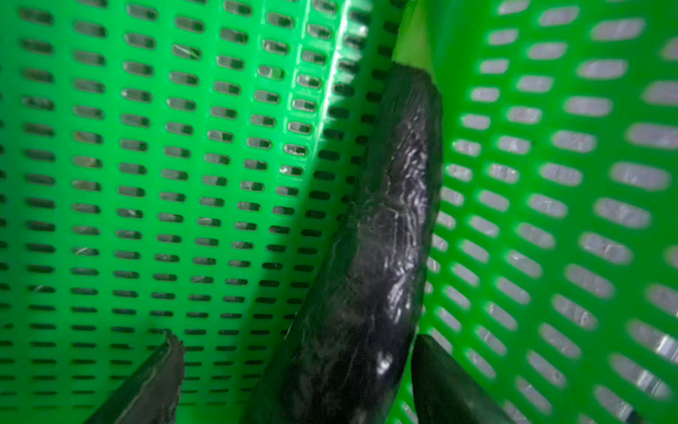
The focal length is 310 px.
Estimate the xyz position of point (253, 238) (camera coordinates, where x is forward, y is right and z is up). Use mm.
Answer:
(103, -30, -8)

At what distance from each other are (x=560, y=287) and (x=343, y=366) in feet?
0.183

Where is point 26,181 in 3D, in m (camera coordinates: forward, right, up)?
(0.075, -0.088, 0.008)

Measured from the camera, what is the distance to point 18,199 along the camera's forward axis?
76 millimetres

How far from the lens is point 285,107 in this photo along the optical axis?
9.1 cm

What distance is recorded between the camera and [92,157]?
0.260 ft

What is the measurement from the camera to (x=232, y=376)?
122 mm

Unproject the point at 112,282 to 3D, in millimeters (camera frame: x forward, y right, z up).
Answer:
(93, -74, -22)

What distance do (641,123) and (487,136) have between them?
3.1 cm

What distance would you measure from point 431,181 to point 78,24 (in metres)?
0.101

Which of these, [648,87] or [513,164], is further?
[513,164]

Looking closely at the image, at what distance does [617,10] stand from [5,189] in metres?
0.155

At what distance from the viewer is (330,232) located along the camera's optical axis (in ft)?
0.367

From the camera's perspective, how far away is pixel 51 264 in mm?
85

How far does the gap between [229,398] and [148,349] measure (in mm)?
39

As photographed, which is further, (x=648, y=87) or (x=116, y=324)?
(x=116, y=324)

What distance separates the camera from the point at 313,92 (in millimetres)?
92

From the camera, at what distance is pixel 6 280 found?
8.3 cm

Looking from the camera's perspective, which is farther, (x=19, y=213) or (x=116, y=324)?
(x=116, y=324)

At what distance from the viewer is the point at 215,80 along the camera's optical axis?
0.082 metres

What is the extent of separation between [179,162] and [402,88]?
0.068m
